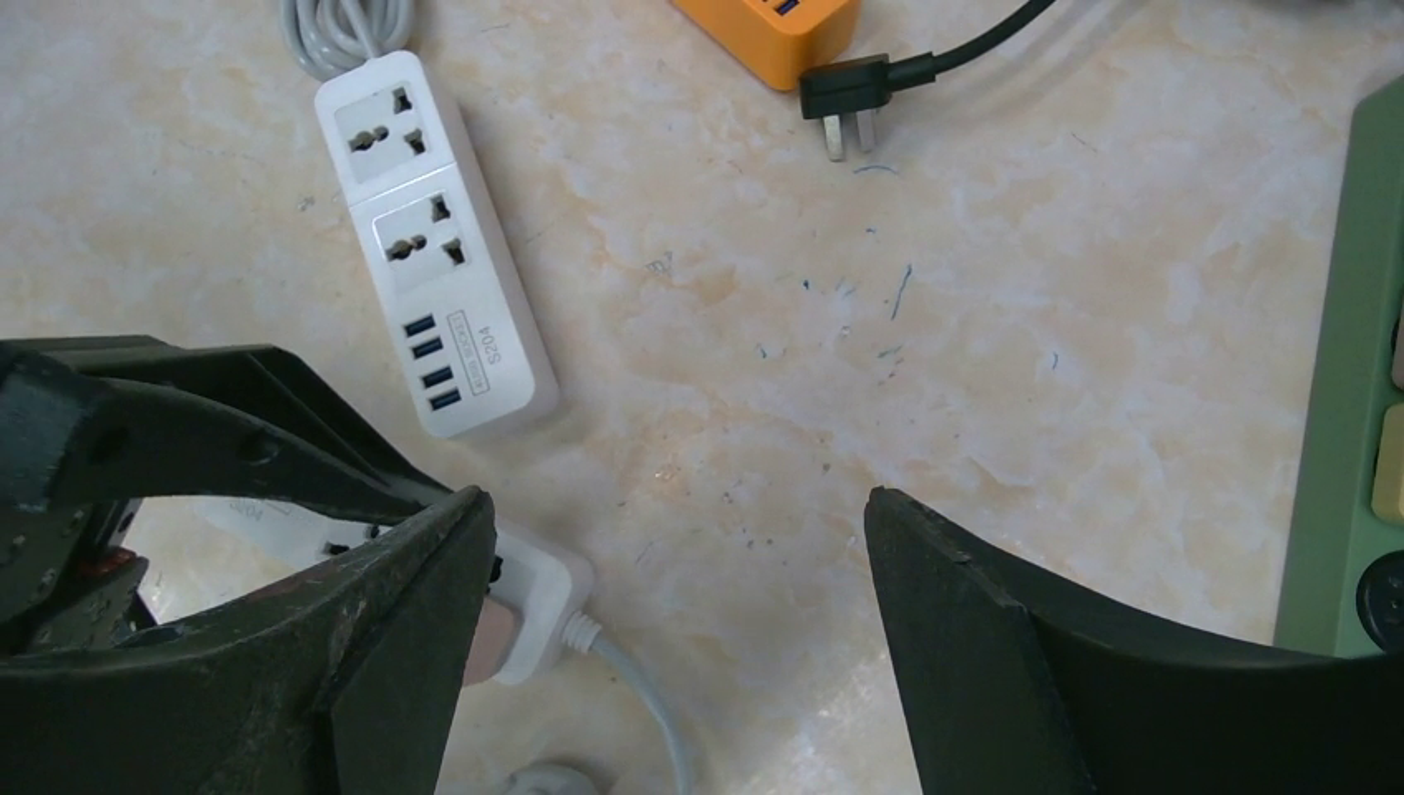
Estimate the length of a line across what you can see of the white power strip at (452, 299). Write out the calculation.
True size ≈ 16.0 cm
Opposite edges: (370, 62), (498, 430)
Apparent size = √((498 - 370)² + (430 - 62)²) = 390 px
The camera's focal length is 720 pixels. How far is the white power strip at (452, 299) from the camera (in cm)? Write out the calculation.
Depth = focal length · true size / apparent size = 720 · 16.0 / 390 = 29.5 cm
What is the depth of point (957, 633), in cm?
9.9
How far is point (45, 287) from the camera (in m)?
0.339
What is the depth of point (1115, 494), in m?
0.274
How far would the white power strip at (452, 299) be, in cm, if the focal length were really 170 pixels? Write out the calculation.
Depth = focal length · true size / apparent size = 170 · 16.0 / 390 = 7.0 cm
